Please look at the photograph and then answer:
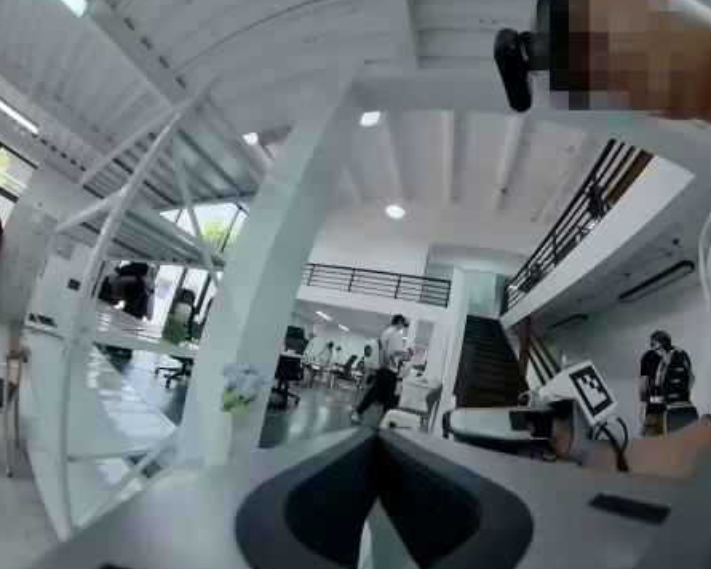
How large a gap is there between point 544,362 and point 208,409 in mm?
3920

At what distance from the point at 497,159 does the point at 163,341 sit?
6.654m

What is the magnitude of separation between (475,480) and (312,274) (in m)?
7.857

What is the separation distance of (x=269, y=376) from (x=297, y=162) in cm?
91.8

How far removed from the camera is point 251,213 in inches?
38.70

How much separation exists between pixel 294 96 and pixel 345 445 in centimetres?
204.8

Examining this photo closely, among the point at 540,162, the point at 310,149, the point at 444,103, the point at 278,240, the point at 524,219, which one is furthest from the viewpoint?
the point at 524,219

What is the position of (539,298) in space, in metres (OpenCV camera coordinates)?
(3.077, 0.165, 3.404)

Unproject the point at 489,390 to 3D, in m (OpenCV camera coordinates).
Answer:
(2.064, 1.619, 3.156)

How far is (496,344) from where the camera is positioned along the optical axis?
13.876 ft

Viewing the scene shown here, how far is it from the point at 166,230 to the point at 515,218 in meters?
7.886

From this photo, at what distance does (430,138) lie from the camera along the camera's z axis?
16.376 feet

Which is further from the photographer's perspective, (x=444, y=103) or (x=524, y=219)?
(x=524, y=219)

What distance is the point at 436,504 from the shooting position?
0.059 meters

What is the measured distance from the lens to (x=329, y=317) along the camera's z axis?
7090 mm

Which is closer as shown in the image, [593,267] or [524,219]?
[593,267]

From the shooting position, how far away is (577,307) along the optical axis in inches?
119.82

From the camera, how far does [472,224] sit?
661.9cm

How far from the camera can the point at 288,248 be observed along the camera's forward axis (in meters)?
0.962

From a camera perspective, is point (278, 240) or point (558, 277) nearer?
point (278, 240)

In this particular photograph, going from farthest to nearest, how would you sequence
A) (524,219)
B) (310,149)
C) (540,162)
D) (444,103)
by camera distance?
(524,219), (540,162), (444,103), (310,149)

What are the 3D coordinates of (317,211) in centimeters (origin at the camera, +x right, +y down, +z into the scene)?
(-17.9, -33.9, 111.1)

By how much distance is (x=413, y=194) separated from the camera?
6.985 metres
